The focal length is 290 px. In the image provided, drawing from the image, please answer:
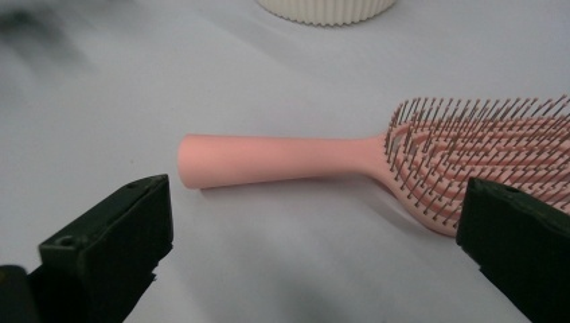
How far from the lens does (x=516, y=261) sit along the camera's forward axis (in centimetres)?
7.0

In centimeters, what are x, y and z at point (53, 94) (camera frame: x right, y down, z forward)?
(-18.9, -5.4, 23.6)

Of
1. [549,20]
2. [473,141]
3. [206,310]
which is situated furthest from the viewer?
[549,20]

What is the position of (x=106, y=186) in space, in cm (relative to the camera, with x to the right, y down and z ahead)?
(-10.8, 1.5, 17.8)

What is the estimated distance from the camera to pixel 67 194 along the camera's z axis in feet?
0.582

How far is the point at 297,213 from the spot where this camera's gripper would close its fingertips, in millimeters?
47

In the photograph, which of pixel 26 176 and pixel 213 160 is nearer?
pixel 213 160

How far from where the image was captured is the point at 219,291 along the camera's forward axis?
136 mm

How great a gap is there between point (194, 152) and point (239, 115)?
0.199 feet

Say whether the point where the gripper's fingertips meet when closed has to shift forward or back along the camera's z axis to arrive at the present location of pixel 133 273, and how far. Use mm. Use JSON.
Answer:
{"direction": "back", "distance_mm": 45}

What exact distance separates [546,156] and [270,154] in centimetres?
14.1

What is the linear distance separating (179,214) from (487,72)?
0.221m

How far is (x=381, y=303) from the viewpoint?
0.413ft

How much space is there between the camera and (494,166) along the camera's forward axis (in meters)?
0.148

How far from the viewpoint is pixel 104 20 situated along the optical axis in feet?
0.983

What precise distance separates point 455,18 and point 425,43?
4.4 cm

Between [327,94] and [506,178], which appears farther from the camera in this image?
[327,94]

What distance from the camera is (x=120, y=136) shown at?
0.201m

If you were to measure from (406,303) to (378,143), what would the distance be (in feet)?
0.250

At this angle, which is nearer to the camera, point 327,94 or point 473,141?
point 473,141

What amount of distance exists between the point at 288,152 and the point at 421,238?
7.7 centimetres

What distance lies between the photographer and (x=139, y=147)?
19.3cm

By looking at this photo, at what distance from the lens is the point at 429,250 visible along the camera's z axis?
5.36 inches

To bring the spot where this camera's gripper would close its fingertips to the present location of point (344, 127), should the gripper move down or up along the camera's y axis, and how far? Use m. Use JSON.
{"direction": "up", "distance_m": 0.028}

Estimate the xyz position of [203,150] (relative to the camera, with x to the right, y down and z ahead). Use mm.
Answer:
(-41, -6, 149)

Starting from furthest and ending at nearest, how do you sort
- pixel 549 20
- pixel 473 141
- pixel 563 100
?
pixel 549 20, pixel 563 100, pixel 473 141

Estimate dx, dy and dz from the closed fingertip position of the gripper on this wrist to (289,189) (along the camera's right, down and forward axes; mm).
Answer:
(-6, 9, 51)
